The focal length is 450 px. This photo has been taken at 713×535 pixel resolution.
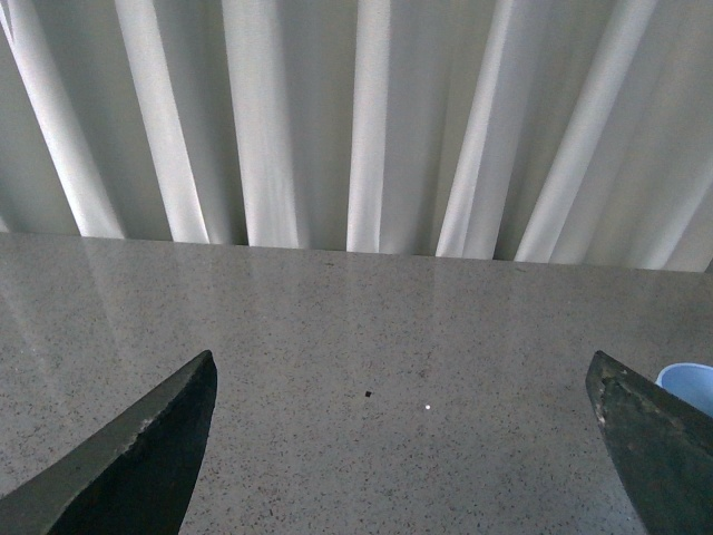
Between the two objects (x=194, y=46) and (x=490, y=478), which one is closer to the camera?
(x=490, y=478)

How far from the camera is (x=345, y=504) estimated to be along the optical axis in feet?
1.123

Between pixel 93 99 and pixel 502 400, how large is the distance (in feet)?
2.102

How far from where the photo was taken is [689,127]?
0.546 m

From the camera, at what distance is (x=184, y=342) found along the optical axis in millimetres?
493

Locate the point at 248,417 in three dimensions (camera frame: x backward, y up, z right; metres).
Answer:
(-0.409, -0.132, -0.099)

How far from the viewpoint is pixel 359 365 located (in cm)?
47.1

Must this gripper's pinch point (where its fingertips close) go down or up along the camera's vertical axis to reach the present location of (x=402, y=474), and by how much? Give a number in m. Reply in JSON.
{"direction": "down", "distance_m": 0.143}

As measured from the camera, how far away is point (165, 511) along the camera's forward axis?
7.9 cm

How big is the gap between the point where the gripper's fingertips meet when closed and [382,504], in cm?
28.8

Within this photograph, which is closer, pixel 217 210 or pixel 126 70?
pixel 126 70

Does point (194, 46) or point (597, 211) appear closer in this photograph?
point (194, 46)

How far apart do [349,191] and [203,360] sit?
1.868 feet

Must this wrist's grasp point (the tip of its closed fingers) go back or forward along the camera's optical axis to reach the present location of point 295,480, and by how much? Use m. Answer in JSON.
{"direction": "forward", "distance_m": 0.255}

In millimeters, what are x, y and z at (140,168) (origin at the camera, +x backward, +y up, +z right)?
(-658, 157, -320)

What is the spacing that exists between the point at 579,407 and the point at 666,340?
0.595 feet

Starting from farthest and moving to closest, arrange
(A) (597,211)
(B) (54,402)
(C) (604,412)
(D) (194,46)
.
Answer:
1. (A) (597,211)
2. (D) (194,46)
3. (B) (54,402)
4. (C) (604,412)

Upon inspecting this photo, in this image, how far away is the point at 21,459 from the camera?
36.7 cm

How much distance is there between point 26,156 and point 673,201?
0.924 meters

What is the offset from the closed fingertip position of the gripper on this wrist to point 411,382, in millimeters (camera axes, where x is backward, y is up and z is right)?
(-350, -88, 47)

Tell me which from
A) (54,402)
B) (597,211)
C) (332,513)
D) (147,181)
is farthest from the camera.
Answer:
(147,181)

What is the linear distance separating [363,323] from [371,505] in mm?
224

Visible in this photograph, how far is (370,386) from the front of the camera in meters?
0.447

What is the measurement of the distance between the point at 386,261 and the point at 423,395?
261mm

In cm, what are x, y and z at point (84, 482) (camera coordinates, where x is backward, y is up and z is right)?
(-6.2, -2.9, -3.8)

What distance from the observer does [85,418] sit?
403mm

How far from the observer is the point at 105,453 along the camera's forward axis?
0.067 metres
